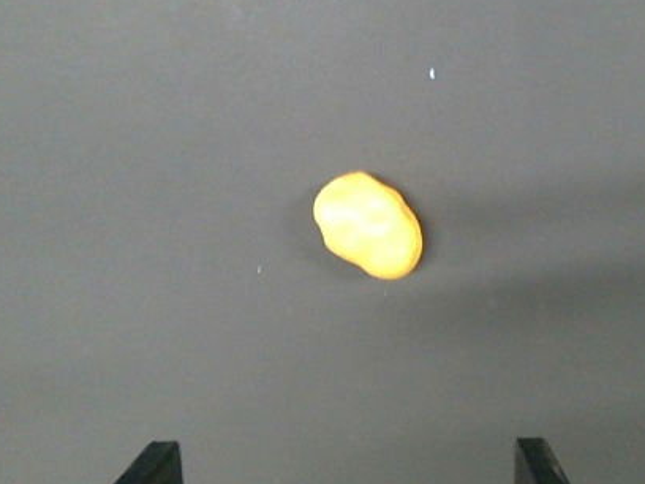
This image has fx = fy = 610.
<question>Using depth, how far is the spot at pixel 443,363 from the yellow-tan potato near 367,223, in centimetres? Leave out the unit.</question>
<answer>16.4</answer>
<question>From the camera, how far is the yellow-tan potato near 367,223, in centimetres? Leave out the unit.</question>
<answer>46.5</answer>
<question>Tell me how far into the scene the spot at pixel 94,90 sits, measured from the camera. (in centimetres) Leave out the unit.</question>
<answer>51.2</answer>
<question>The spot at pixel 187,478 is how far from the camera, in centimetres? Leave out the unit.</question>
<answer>60.8</answer>
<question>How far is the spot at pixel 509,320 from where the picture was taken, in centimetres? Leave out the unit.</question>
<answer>52.4</answer>
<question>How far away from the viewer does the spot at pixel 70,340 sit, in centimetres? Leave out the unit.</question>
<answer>57.8</answer>
